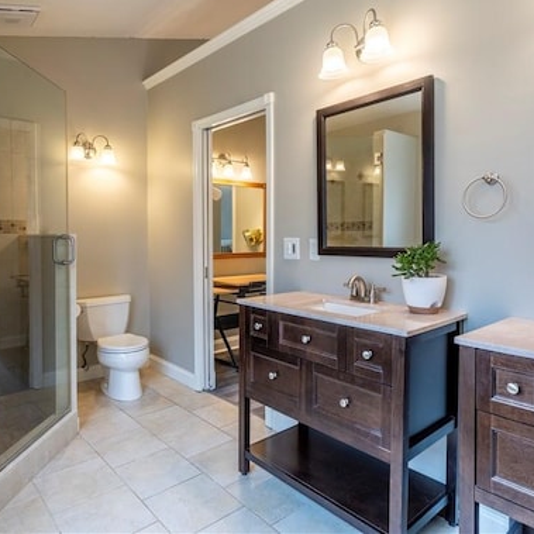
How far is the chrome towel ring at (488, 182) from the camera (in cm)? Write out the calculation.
Edge pixels: (484, 174), (484, 219)
Physical size ≈ 18.2 cm
Apparent size = 219 - 174 = 45 px
Focal length ≈ 430 px
Depth = focal length · physical size / apparent size = 430 · 18.2 / 45 = 173.9 cm
